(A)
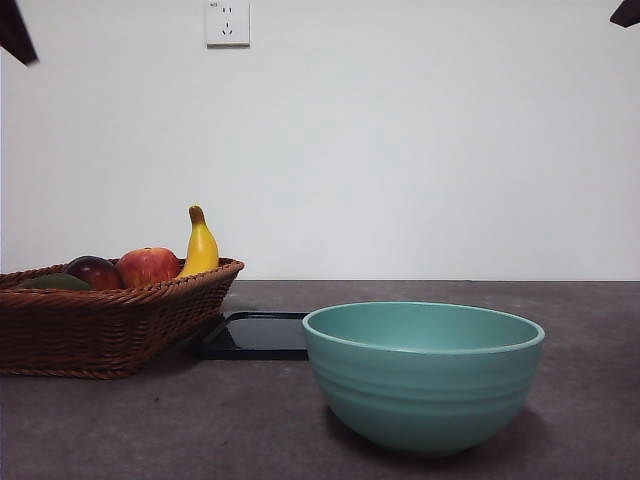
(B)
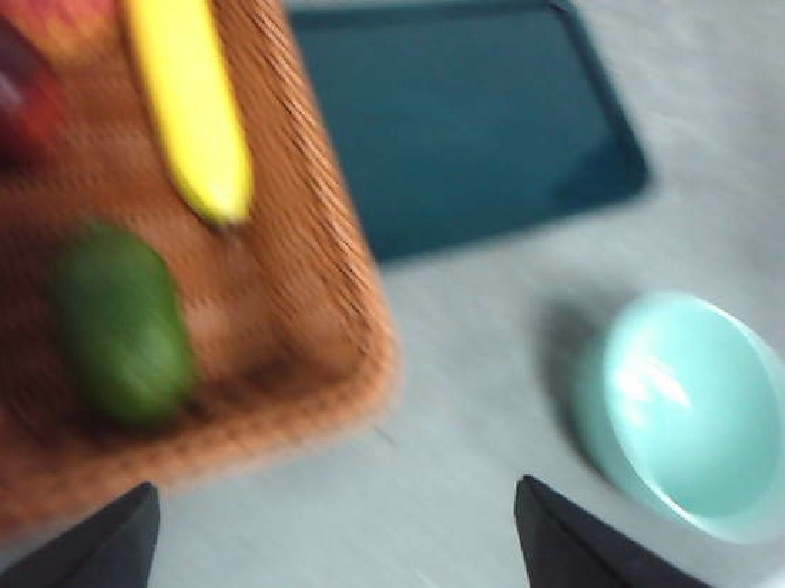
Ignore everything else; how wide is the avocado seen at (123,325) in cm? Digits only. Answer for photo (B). 5.1
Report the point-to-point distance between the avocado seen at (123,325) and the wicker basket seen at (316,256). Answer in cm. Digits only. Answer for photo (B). 9.6
